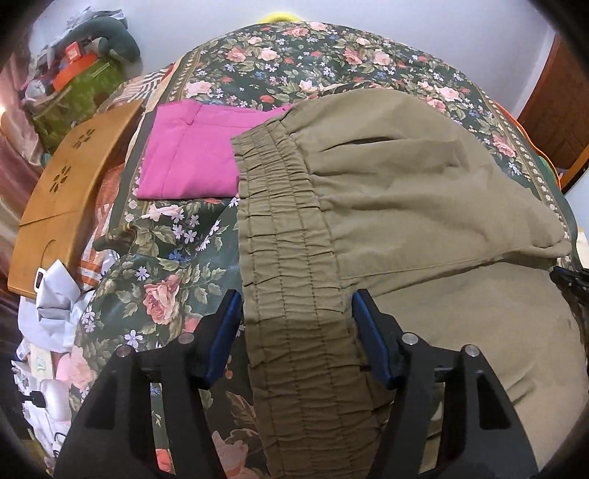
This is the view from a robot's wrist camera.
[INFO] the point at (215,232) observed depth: 15.8 centimeters
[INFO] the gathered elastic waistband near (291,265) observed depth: 11.6 centimeters
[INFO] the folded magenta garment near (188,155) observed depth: 24.7 centimeters
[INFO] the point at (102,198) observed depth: 29.6 centimeters
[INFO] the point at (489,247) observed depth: 11.6 centimeters
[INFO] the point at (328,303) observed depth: 10.4 centimeters
